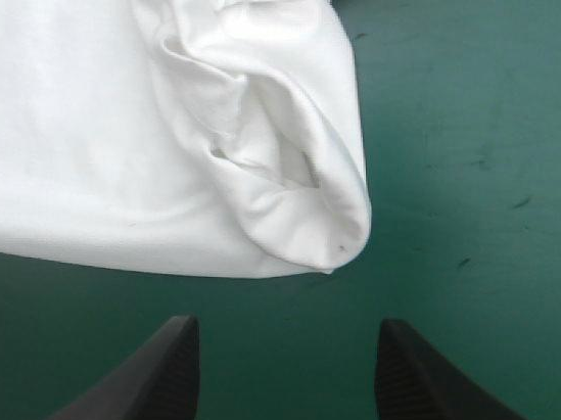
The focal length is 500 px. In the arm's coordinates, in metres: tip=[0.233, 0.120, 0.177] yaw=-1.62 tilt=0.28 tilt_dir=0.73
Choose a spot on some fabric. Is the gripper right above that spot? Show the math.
Fabric: at (175, 137)
Spot straight below the gripper: (327, 268)
Gap right in the picture ≈ -0.060 m
Gap up in the picture ≈ 0.051 m
Picture right, in the arm's axes = (cos(yaw), sin(yaw)) = (cos(-1.62), sin(-1.62)) = (-0.049, -0.999)
Picture up, in the arm's axes = (-sin(yaw), cos(yaw)) = (0.999, -0.049)
Move = gap right × picture right + gap up × picture up = -0.060 × (-0.049, -0.999) + 0.051 × (0.999, -0.049) = (0.054, 0.057) m
Goal = tip + move = (0.233, 0.120) + (0.054, 0.057) = (0.287, 0.177) m
Distance to move = √(0.054² + 0.057²) = 0.079 m
Lined up (within 0.02 m)? 0.079 ≥ 0.02, so no
